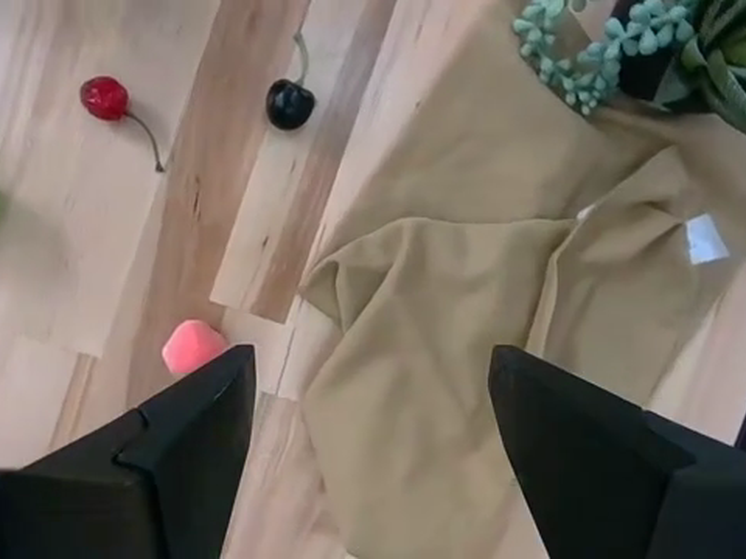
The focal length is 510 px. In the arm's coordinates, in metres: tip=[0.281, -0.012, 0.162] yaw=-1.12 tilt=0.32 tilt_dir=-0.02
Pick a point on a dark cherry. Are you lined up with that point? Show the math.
Dark cherry: at (289, 106)
Going straight down, the gripper lands at: (309, 299)
Error right in the image ≈ -0.011 m
Error up in the image ≈ 0.102 m
Image right, in the arm's axes = (cos(yaw), sin(yaw)) = (cos(-1.12), sin(-1.12)) = (0.436, -0.900)
Image up, in the arm's axes = (-sin(yaw), cos(yaw)) = (0.900, 0.436)
Move = error right × image right + error up × image up = -0.011 × (0.436, -0.900) + 0.102 × (0.900, 0.436) = (0.087, 0.054) m
Target = tip + move = (0.281, -0.012) + (0.087, 0.054) = (0.368, 0.042) m
Distance to move = √(0.087² + 0.054²) = 0.102 m
Lined up (within 0.02 m)? 0.102 ≥ 0.02, so no
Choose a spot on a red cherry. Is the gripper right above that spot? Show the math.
Red cherry: at (104, 98)
Going straight down, the gripper lands at: (309, 299)
Error right in the image ≈ -0.102 m
Error up in the image ≈ 0.104 m
Image right, in the arm's axes = (cos(yaw), sin(yaw)) = (cos(-1.12), sin(-1.12)) = (0.436, -0.900)
Image up, in the arm's axes = (-sin(yaw), cos(yaw)) = (0.900, 0.436)
Move = error right × image right + error up × image up = -0.102 × (0.436, -0.900) + 0.104 × (0.900, 0.436) = (0.049, 0.137) m
Target = tip + move = (0.281, -0.012) + (0.049, 0.137) = (0.330, 0.125) m
Distance to move = √(0.049² + 0.137²) = 0.145 m
Lined up (within 0.02 m)? 0.145 ≥ 0.02, so no
